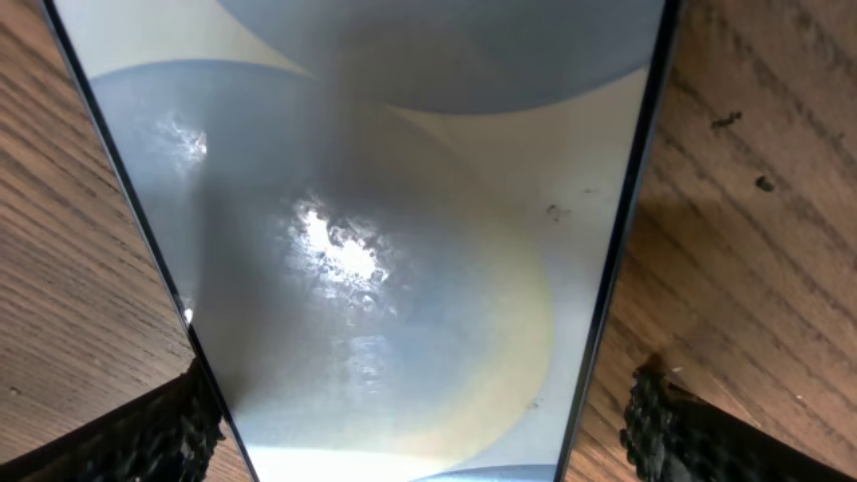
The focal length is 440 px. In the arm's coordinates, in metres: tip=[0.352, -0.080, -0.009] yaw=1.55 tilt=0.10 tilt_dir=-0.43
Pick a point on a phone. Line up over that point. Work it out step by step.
Phone: pixel (379, 151)
Where the gripper would land: (425, 395)
Error right in the picture ≈ -0.006 m
Error up in the picture ≈ 0.056 m
Picture right, in the arm's axes = (cos(yaw), sin(yaw)) = (cos(1.55), sin(1.55)) = (0.021, 1.000)
Picture up, in the arm's axes = (-sin(yaw), cos(yaw)) = (-1.000, 0.021)
Move = error right × picture right + error up × picture up = -0.006 × (0.021, 1.000) + 0.056 × (-1.000, 0.021) = (-0.056, -0.005) m
Target = tip + move = (0.352, -0.080) + (-0.056, -0.005) = (0.296, -0.085) m
Distance to move = √((-0.056)² + (-0.005)²) = 0.056 m
Lined up before moving (within 0.02 m)? 0.056 ≥ 0.02, so no
